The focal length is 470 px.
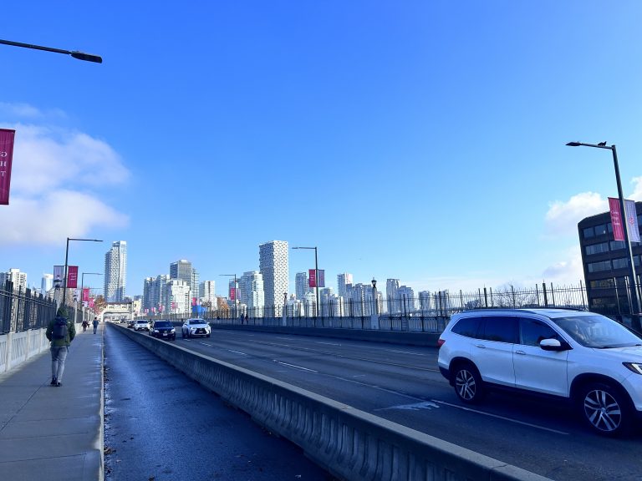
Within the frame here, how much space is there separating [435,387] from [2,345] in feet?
42.0

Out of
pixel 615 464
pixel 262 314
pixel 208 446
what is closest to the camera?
pixel 615 464

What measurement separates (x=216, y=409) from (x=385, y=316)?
24.6m

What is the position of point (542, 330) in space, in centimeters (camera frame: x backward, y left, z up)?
(-820, -383, -156)

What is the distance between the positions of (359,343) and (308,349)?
493 cm

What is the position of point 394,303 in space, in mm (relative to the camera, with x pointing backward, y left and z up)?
(-34312, -5360, -4573)

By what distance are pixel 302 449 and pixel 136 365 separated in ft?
49.3

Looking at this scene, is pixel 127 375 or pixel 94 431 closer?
pixel 94 431

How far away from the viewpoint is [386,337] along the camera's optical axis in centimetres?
2867

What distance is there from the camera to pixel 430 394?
34.8ft

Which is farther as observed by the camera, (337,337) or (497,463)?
(337,337)

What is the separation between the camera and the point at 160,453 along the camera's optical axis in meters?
6.79

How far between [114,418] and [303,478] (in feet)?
17.5

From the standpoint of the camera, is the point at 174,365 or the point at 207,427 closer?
the point at 207,427

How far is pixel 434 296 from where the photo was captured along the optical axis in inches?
1192

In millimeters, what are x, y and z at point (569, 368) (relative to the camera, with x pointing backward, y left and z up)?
(-7383, -3877, -2000)

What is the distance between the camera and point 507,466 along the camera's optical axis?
336 centimetres

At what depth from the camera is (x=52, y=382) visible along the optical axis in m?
11.9

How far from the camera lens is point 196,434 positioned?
25.5 ft

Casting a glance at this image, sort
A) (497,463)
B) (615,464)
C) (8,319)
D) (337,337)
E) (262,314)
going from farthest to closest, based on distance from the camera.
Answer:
1. (262,314)
2. (337,337)
3. (8,319)
4. (615,464)
5. (497,463)

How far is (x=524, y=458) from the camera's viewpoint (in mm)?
6094

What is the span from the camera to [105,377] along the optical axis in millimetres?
15859

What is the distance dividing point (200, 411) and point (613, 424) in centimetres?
729
